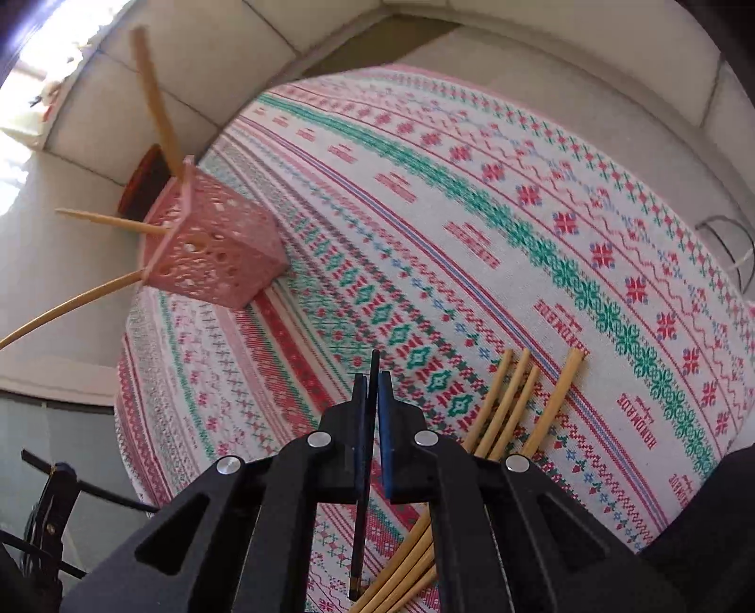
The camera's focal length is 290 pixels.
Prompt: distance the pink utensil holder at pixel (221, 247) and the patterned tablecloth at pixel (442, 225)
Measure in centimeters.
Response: ~13.8 centimeters

